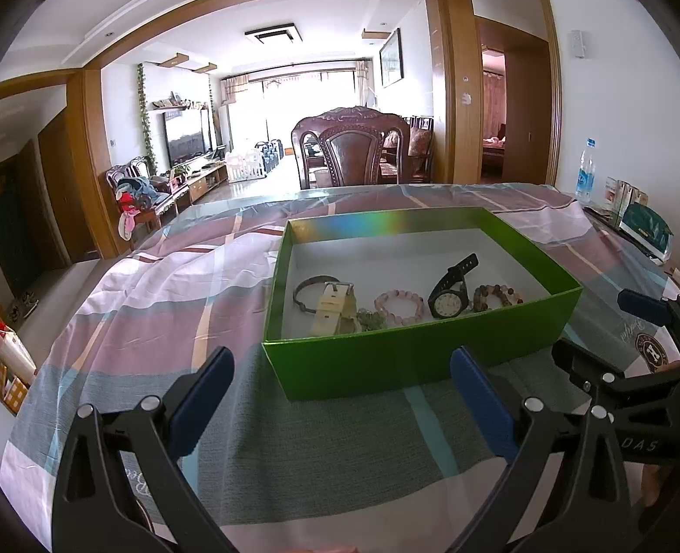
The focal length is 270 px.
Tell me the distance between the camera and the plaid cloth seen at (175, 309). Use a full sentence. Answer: From the lens, the plaid cloth seen at (175, 309) is about 30.0 cm away.
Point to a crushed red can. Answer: No crushed red can in view, so I can't say.
